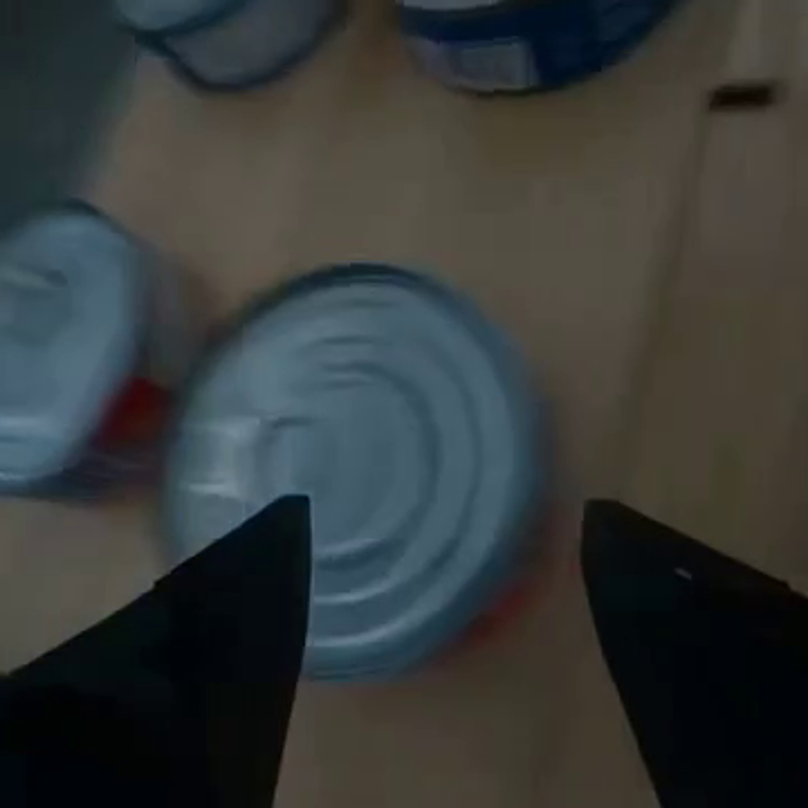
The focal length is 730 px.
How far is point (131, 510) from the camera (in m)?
0.205
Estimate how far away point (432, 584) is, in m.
0.134
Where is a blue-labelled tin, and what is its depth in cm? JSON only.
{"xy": [517, 46], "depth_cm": 17.2}
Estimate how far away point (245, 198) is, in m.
0.220
